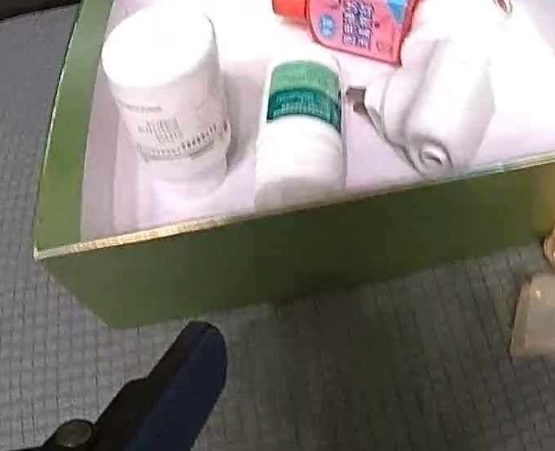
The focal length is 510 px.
Can you see whether the point at x=65, y=255 or the point at x=410, y=289 is farther from the camera?
(A) the point at x=410, y=289
(B) the point at x=65, y=255
A
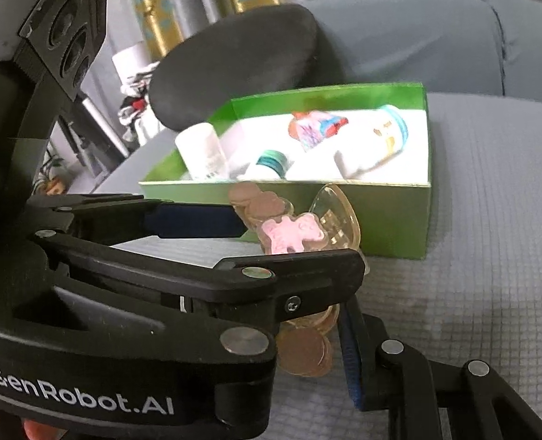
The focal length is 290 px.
Can you see whether the point at x=467, y=241 or the point at x=123, y=154 is farther from the camera?
(A) the point at x=467, y=241
(B) the point at x=123, y=154
B
